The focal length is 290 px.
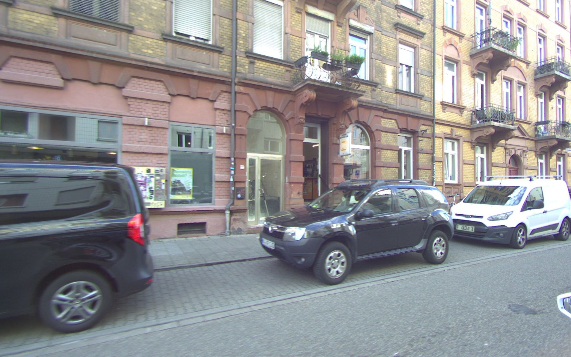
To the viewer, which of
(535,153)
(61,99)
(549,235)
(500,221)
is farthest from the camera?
(535,153)

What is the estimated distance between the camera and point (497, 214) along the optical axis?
767cm

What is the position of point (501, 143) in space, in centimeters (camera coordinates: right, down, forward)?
(1184, -197, 1621)

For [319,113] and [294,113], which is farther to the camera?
[319,113]

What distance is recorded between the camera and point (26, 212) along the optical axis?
9.81 feet

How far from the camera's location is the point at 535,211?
812 centimetres

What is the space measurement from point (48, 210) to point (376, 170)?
10.5m

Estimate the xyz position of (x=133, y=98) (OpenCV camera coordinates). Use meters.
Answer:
(-4.05, -2.06, 7.66)

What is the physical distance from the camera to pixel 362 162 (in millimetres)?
12072

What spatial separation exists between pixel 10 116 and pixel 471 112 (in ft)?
63.8

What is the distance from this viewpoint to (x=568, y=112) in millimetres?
20397

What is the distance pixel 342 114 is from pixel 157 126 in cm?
611

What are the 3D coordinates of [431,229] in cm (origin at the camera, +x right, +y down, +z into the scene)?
(293, 96, 598)

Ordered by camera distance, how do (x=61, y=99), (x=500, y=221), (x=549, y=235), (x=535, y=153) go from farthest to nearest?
(x=535, y=153) > (x=549, y=235) > (x=500, y=221) > (x=61, y=99)

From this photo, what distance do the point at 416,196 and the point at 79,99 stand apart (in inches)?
320

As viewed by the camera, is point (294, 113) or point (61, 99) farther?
point (294, 113)

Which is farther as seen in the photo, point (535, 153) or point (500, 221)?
point (535, 153)

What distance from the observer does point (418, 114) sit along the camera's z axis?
1284cm

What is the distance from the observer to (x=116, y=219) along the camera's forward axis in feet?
11.2

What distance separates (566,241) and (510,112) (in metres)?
11.5

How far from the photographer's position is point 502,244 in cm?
768

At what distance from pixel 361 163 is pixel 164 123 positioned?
7.72m

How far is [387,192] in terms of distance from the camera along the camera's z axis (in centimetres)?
572
